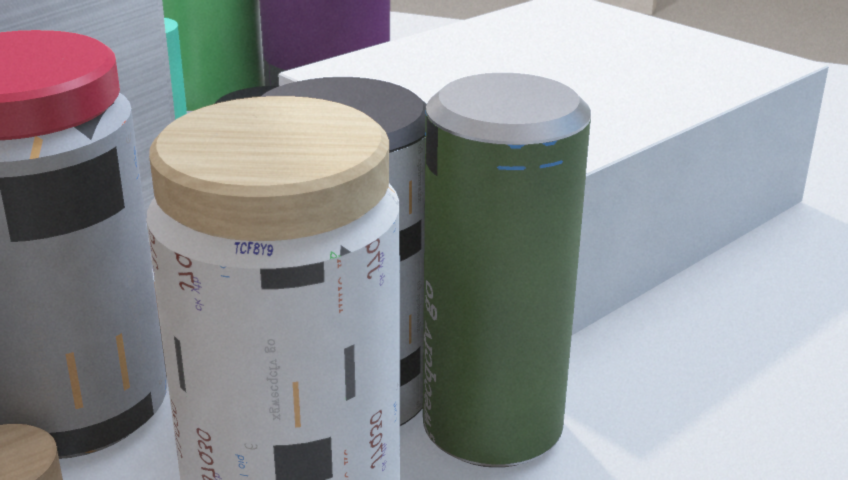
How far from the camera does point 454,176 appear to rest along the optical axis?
33.7 centimetres

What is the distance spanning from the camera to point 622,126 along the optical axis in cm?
47.1

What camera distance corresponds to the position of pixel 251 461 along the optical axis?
0.29 metres

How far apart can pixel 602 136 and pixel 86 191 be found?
21.9 centimetres

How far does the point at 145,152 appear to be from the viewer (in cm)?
48.7

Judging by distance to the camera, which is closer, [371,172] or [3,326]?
[371,172]

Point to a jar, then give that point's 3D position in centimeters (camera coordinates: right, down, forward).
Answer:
[278,290], at (-3.6, 1.2, 26.4)

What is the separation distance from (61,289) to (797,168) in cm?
37.8

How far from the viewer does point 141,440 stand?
1.320ft

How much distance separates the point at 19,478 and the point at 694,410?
0.25 m

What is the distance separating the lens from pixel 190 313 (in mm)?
273

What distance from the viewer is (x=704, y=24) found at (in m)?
3.76

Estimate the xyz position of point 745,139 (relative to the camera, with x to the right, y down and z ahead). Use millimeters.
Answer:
(152, -47, 510)

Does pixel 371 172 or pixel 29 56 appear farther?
pixel 29 56

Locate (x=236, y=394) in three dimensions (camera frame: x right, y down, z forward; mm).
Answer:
(-49, 40, 280)

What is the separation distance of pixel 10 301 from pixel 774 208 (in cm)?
37.9

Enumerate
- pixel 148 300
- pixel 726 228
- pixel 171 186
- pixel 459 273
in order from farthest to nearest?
pixel 726 228
pixel 148 300
pixel 459 273
pixel 171 186

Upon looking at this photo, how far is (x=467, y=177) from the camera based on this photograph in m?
0.33
